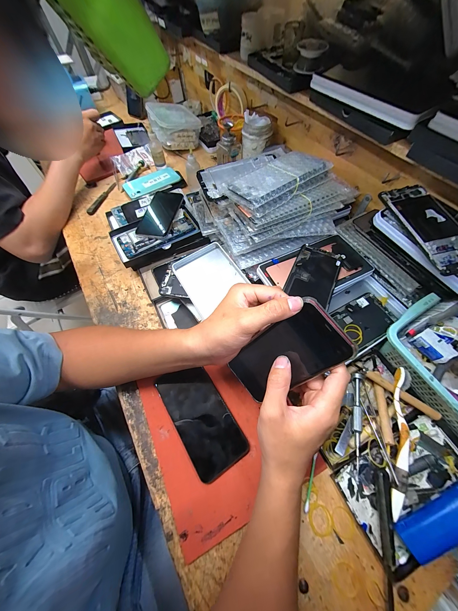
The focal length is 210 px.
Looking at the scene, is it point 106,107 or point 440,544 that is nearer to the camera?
point 440,544

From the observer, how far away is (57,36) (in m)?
0.82

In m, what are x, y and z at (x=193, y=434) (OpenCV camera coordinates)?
(-0.049, 0.181, 0.297)

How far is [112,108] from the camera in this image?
79.0 cm

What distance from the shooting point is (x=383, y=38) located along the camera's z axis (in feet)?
1.03

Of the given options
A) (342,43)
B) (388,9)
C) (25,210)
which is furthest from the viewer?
(25,210)

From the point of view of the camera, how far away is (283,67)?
392mm

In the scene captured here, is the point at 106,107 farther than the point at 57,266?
Yes

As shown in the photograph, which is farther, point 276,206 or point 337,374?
point 276,206

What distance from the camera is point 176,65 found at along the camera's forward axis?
706 mm

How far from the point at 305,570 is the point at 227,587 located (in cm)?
9.9

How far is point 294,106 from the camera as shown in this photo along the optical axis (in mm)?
452

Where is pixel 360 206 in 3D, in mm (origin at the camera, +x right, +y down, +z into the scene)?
(269, -203, 436)

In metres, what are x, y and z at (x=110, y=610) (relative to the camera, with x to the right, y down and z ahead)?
(-0.130, 0.336, 0.235)

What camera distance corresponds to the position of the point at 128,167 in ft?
1.99

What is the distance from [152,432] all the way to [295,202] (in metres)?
0.41

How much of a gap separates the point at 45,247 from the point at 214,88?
64.4 cm

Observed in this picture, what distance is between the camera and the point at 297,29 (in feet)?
1.19

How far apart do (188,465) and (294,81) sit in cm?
63.5

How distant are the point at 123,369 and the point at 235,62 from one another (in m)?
0.66

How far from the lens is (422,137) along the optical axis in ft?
0.85

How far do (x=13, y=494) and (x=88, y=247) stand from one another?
427 millimetres

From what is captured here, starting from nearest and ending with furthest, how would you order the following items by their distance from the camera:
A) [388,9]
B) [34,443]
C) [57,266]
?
[34,443] < [388,9] < [57,266]
